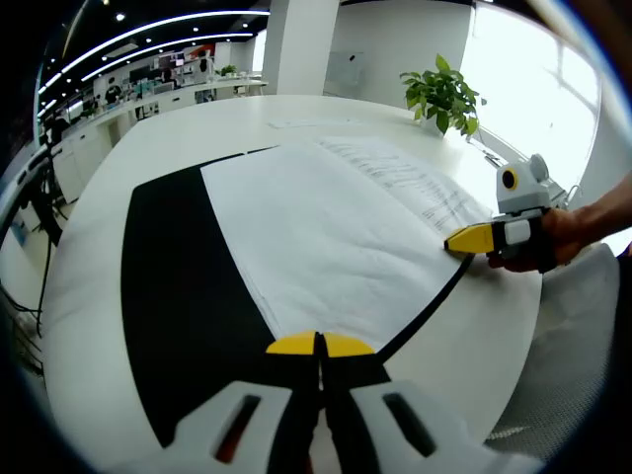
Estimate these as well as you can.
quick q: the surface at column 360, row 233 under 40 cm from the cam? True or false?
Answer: True.
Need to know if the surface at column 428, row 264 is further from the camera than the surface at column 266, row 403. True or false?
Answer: True.
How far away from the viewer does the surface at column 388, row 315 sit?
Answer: 13.4 cm.
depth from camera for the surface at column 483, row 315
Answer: 14.2 cm.
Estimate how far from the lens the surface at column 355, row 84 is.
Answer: 252.4 cm.
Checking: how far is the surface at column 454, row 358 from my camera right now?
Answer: 11.3 cm.
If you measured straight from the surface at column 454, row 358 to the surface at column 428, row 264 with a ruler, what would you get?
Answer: 8.9 cm.
